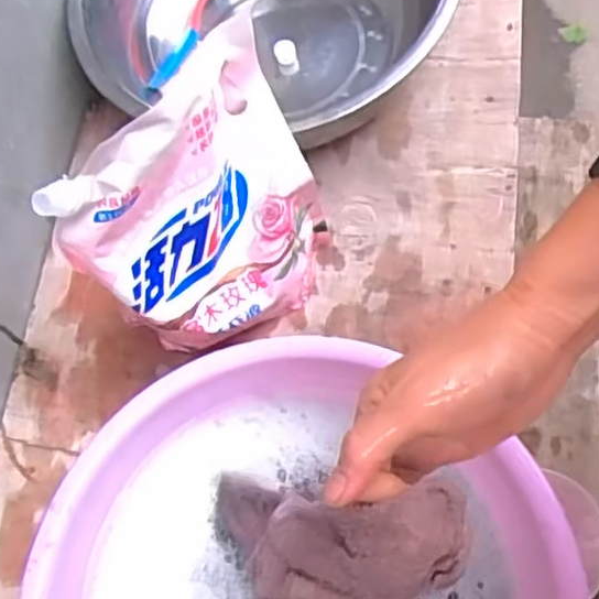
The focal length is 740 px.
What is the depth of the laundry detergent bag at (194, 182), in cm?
58.2
